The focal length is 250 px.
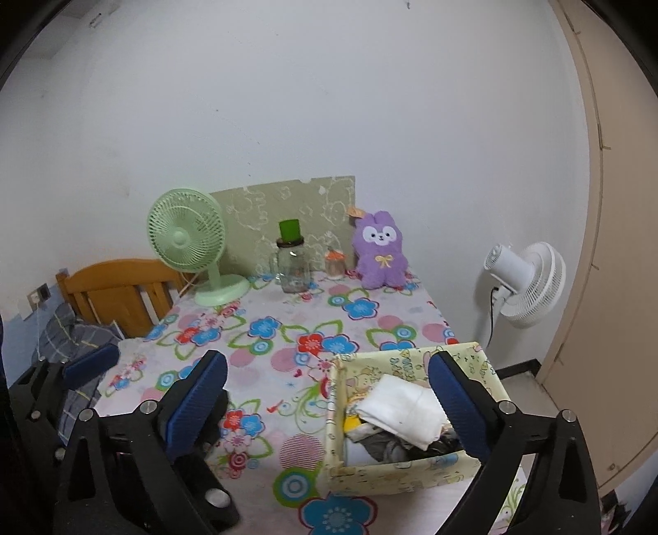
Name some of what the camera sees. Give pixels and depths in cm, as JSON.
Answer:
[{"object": "green desk fan", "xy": [185, 234], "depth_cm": 50.6}, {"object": "pale yellow cartoon-print fabric box", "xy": [411, 464], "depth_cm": 16.1}, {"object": "green lid", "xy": [290, 230], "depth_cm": 61.3}, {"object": "wooden headboard", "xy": [118, 289], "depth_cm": 78.7}, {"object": "small orange-lidded jar", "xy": [335, 264], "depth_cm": 69.9}, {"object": "folded white cloth", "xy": [398, 407], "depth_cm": 22.7}]

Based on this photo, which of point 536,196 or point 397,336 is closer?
point 397,336

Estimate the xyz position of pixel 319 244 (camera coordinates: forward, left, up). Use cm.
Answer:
(76.5, 2.2, 11.4)

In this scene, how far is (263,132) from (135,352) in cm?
67.2

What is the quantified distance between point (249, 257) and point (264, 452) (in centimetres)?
61.5

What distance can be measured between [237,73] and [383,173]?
539mm

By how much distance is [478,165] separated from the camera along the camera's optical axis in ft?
2.102

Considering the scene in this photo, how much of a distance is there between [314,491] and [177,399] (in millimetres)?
253

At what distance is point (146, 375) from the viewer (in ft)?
1.294

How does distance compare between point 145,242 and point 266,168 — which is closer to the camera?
point 266,168

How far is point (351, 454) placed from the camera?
0.834 ft

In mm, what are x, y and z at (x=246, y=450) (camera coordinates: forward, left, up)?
(273, 109, -226)

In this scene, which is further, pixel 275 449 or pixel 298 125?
pixel 298 125

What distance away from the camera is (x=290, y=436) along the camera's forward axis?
296mm

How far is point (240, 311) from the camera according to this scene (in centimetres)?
60.7

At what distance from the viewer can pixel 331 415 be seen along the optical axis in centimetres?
22.2

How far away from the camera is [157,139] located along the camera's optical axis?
59.2cm

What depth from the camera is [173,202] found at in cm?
48.0
